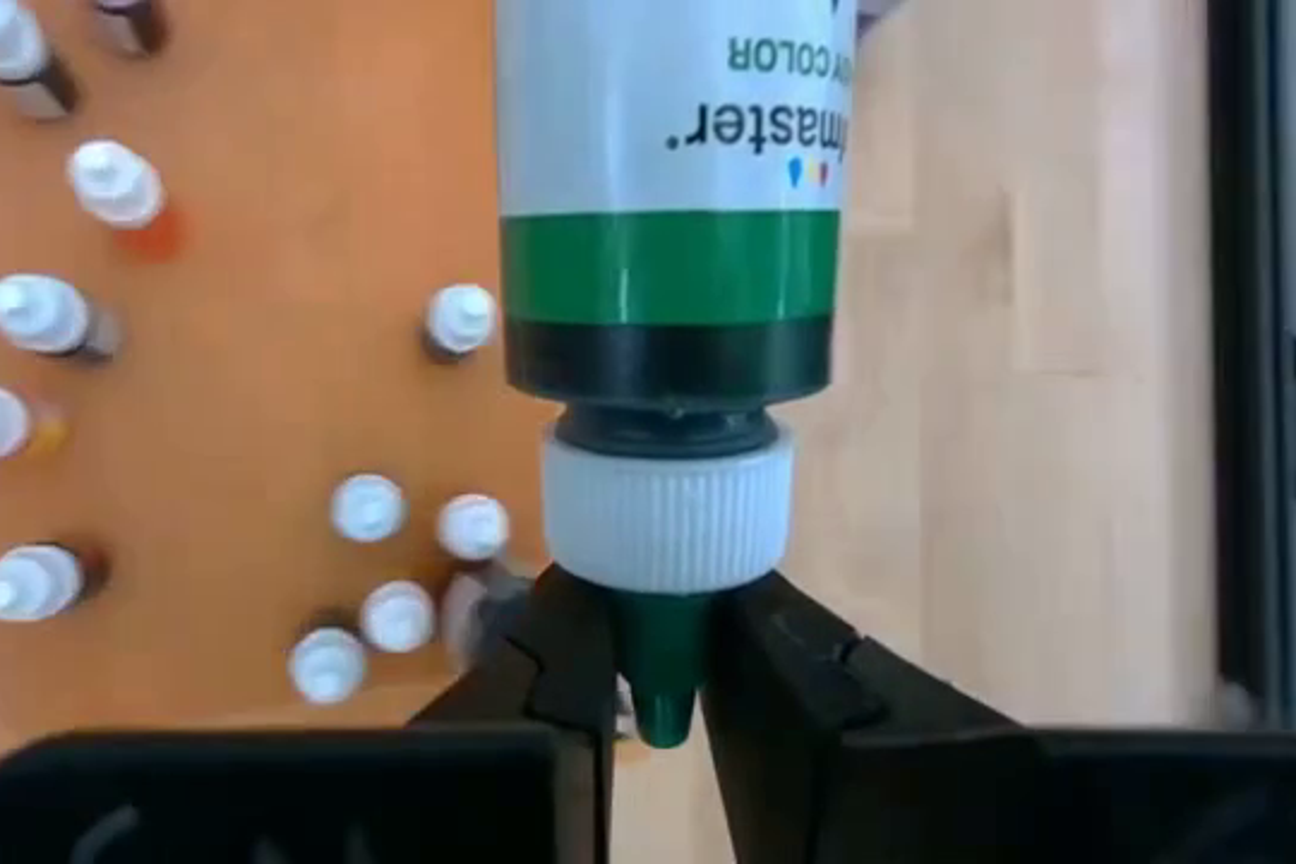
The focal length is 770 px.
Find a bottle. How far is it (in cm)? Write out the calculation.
Pixel: (42, 313)
Edge pixels: (46, 354), (61, 281)
Apparent span = sqrt((61 - 46)**2 + (354 - 281)**2) = 75 px
Actual span ~ 1.8 cm
Depth = focal length * actual span / apparent span = 770 * 1.8 / 75 = 18.5 cm
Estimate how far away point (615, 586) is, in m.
0.085
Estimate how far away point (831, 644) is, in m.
0.072
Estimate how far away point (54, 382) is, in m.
0.212
